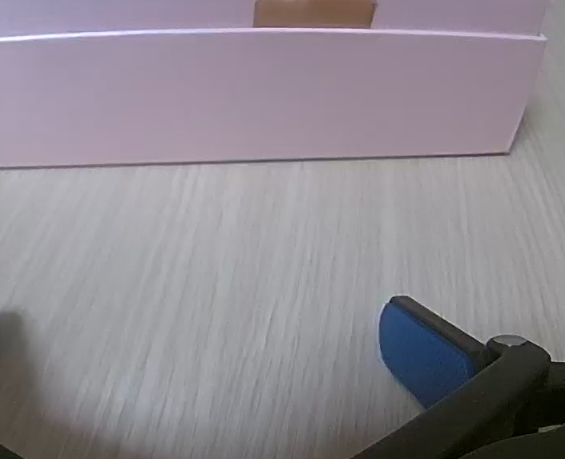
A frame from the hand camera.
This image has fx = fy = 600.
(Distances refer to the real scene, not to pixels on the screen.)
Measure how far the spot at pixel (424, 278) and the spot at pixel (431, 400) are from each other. 61 millimeters
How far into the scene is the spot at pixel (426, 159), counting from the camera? 221 millimeters
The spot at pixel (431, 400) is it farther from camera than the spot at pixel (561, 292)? nope
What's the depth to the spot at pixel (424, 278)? 180 millimeters
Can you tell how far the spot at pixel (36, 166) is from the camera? 196 millimeters
